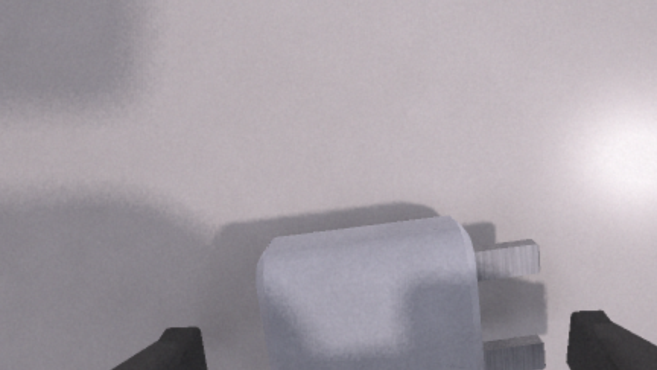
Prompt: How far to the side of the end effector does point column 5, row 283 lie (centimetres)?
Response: 8.2 centimetres left

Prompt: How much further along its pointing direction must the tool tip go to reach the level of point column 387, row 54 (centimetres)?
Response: about 1.9 centimetres

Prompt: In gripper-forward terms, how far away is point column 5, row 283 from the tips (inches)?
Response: about 0.3 inches

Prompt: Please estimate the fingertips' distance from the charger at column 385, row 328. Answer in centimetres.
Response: about 1.6 centimetres

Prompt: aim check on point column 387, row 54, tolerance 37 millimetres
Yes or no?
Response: no

